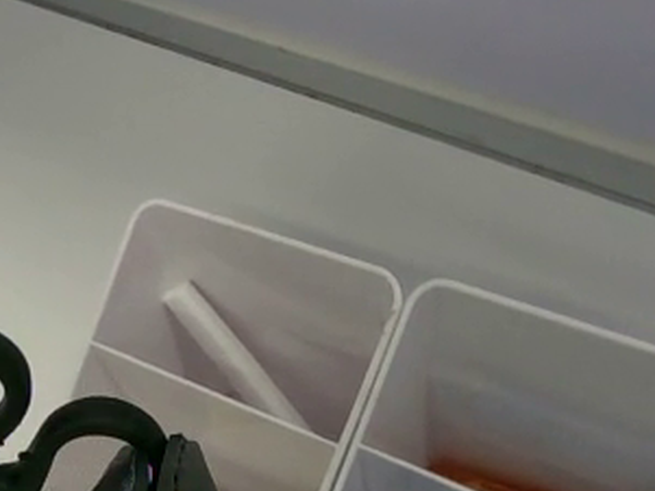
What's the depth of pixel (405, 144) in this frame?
0.462 m

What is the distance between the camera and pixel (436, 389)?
0.290 m

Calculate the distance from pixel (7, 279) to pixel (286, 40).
0.220 m

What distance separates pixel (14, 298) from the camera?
0.436 m

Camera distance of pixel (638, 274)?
0.399 m

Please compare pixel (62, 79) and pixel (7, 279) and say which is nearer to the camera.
Pixel (7, 279)

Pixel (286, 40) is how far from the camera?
0.534 m

